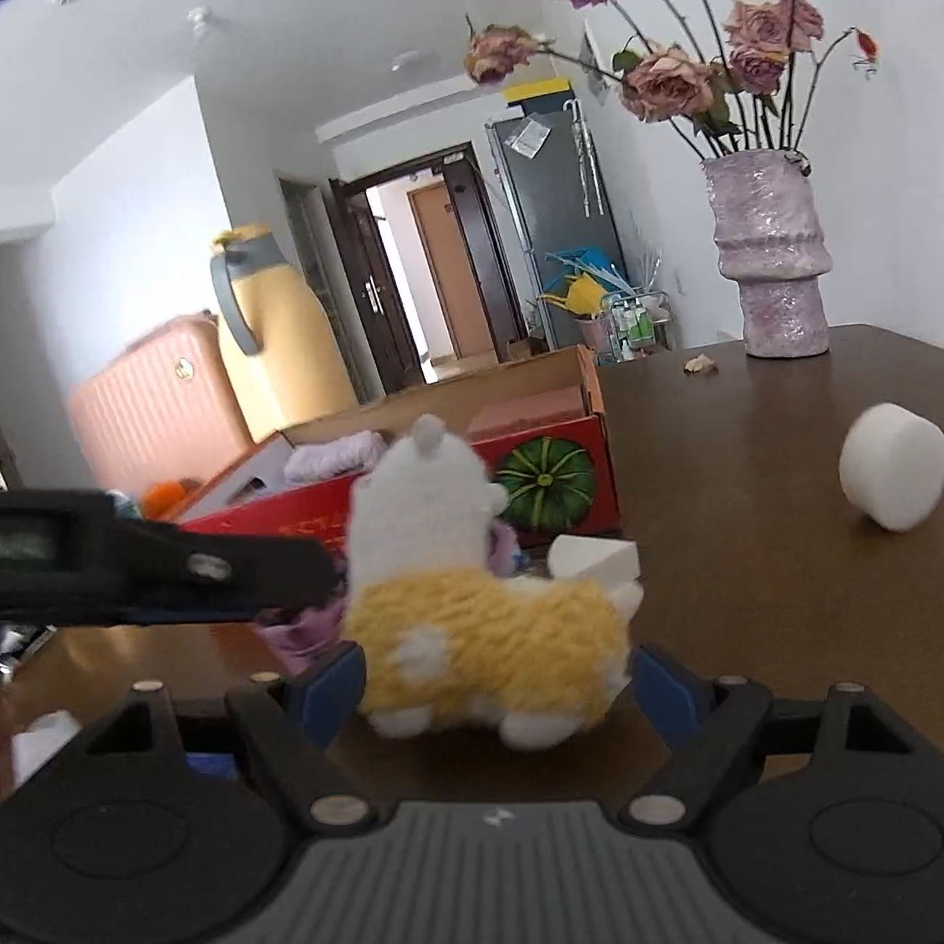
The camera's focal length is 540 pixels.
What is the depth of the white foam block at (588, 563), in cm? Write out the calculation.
Actual size: about 4.6 cm
Edges: (547, 560), (640, 567)
Size in pixels = sqrt((640 - 547)^2 + (567 - 560)^2) = 93 px
Distance = focal length * actual size / size in pixels = 540 * 4.6 / 93 = 26.7 cm
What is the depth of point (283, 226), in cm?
294.7
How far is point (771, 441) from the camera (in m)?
0.358
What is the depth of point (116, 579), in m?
0.089
